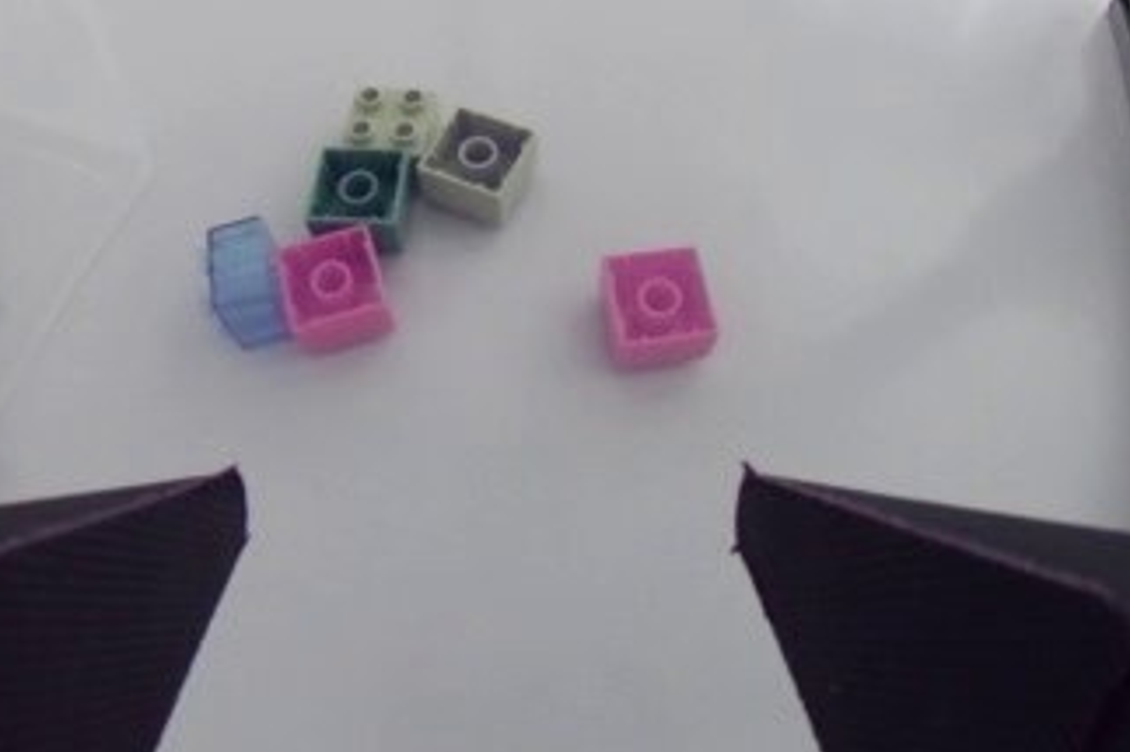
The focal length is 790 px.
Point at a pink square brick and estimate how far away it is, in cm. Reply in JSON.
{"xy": [330, 274], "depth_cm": 25.5}
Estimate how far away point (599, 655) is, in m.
0.211
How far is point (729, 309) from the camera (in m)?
0.262
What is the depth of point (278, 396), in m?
0.254
